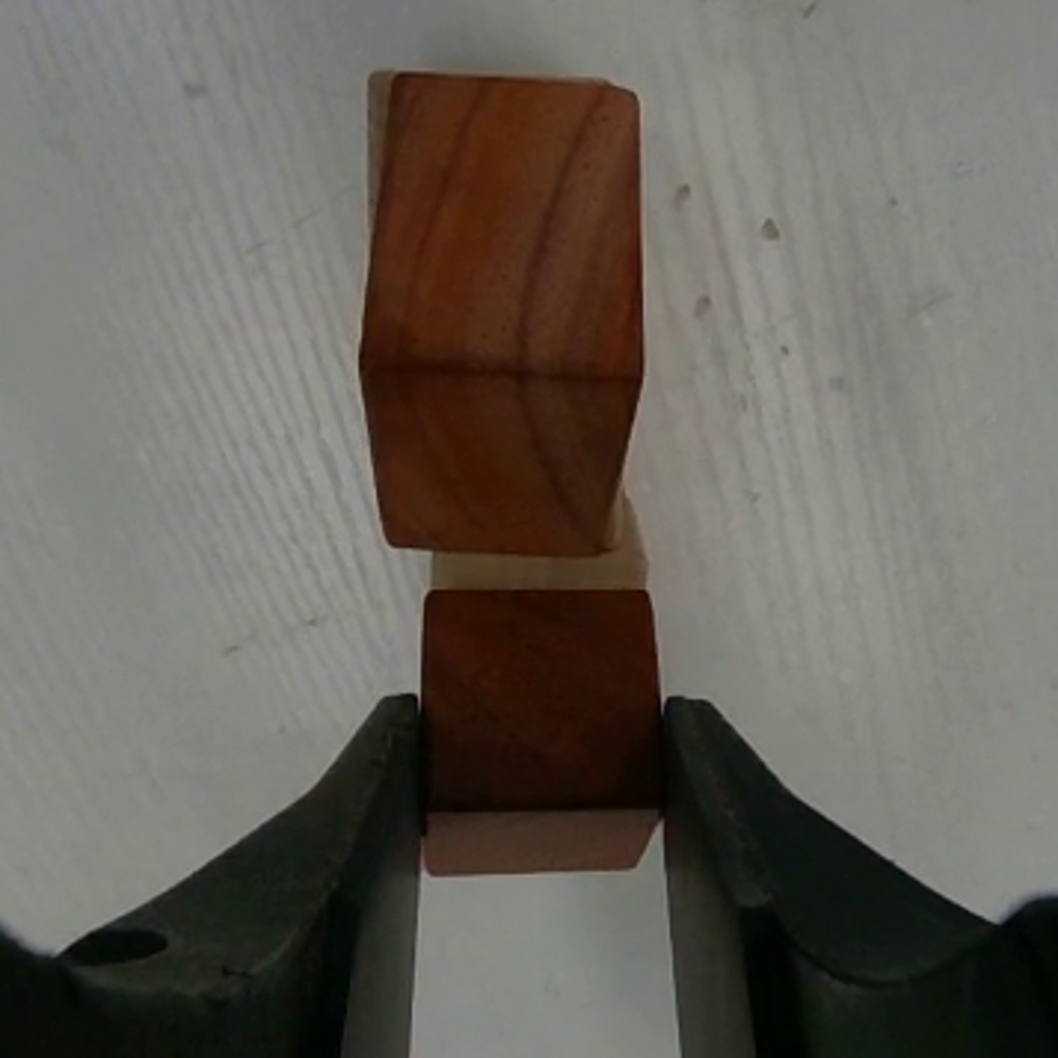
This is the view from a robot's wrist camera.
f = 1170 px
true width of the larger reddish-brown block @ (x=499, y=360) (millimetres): 31
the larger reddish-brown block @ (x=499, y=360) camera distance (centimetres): 13
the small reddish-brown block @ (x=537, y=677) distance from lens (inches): 6
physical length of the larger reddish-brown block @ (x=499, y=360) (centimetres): 6
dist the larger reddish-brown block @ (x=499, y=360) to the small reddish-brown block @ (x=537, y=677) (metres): 0.04
